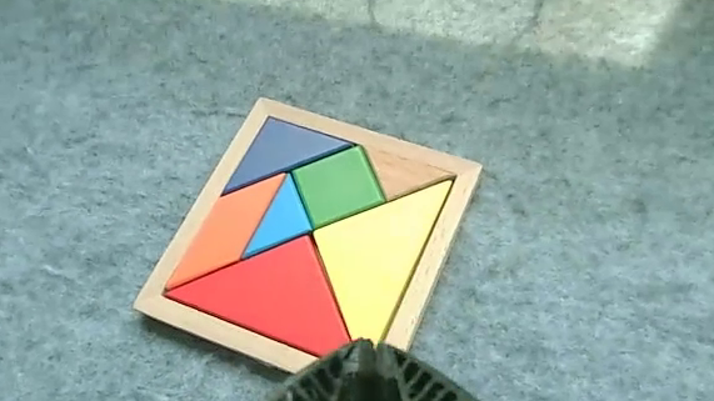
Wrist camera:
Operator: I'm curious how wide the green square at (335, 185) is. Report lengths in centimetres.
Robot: ~3.6 centimetres.
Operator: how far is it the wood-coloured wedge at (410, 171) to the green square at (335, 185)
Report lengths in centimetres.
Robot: ~3.6 centimetres.
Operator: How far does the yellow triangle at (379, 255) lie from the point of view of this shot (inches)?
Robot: ~9.8 inches.
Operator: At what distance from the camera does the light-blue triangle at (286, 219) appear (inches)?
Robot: ~10.3 inches.
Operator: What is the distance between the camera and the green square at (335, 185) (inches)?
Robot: ~10.5 inches.
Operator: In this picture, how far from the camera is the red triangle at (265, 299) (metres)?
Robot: ~0.245 metres.
